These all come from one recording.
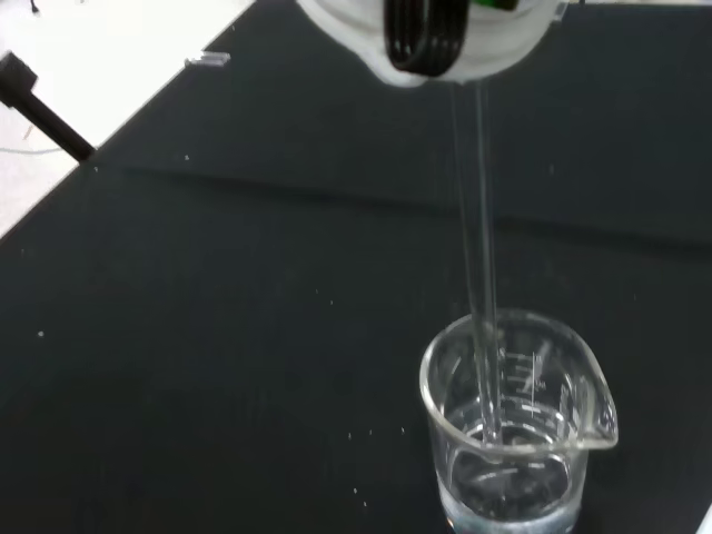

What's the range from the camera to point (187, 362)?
41.3 cm
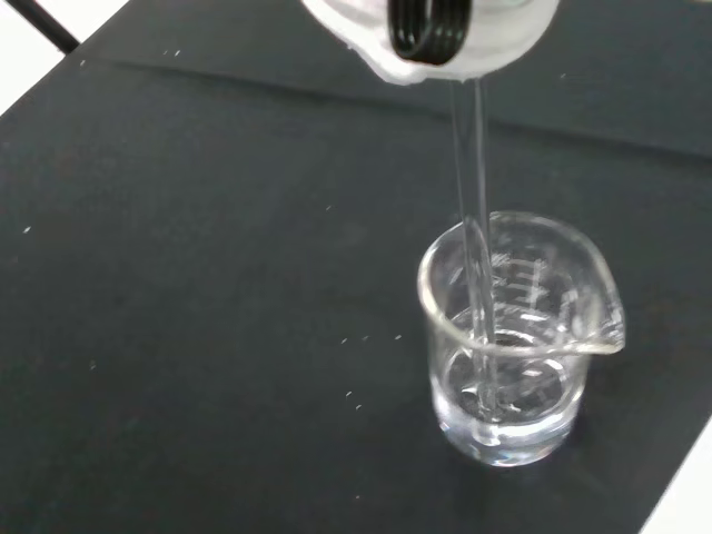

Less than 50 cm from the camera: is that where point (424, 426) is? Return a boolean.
true
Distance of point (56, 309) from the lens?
39.1 cm
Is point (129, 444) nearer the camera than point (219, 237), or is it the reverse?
point (129, 444)
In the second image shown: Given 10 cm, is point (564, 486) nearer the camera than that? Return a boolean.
false
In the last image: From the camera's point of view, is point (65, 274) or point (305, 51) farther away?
point (305, 51)
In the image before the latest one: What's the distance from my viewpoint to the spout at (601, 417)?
25.6 cm
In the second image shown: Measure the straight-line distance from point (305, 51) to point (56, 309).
26.7 cm
